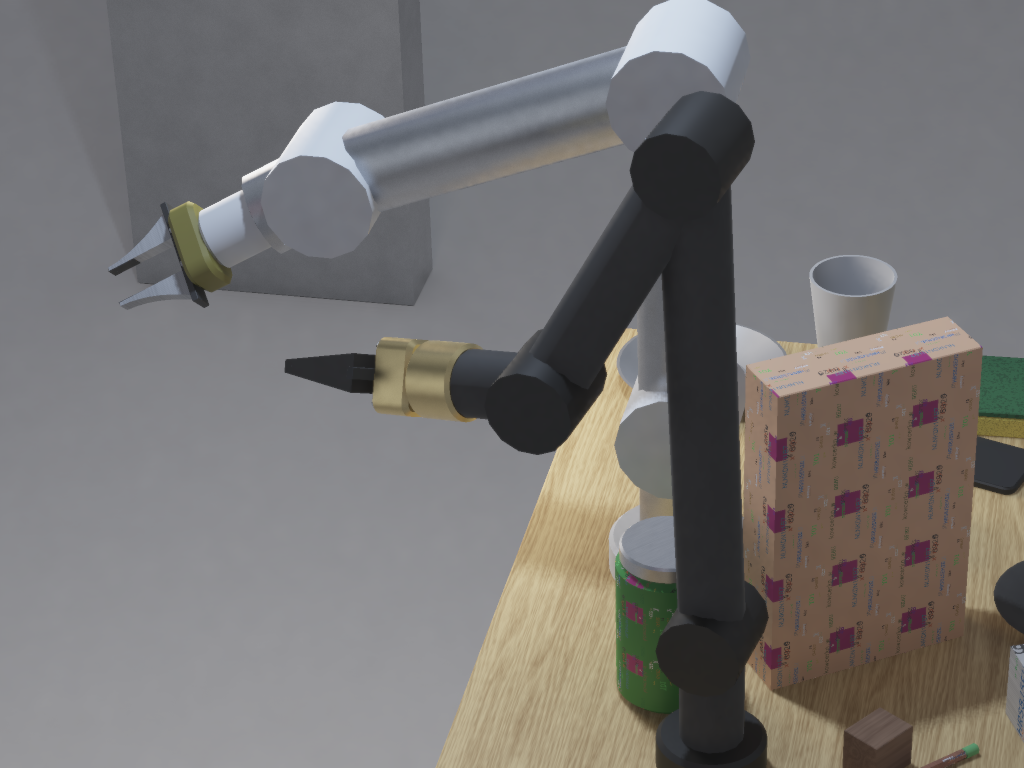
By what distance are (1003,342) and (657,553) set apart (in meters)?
2.460

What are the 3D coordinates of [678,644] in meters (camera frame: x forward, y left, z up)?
(2.140, -0.128, -0.200)

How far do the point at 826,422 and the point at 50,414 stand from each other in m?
2.483

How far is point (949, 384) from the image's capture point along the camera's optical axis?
7.340ft

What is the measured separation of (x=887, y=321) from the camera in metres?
2.733

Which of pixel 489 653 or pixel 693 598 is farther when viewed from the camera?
pixel 489 653

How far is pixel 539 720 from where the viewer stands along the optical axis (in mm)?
2296

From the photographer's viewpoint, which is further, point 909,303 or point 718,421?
point 909,303

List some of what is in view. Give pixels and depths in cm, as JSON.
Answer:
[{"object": "cup", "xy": [851, 297], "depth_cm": 269.0}]

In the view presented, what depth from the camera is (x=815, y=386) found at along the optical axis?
2187 mm

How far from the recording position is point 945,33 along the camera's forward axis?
18.583 ft

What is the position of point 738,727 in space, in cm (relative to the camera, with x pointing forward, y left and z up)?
(219.7, -17.8, -27.1)

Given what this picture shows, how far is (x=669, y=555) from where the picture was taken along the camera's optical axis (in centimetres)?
223.9

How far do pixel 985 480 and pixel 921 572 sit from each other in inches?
10.78

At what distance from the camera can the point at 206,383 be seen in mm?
4553

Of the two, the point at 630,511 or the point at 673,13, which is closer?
the point at 673,13

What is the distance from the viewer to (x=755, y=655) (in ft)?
7.661

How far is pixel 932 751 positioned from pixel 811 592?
0.528 feet
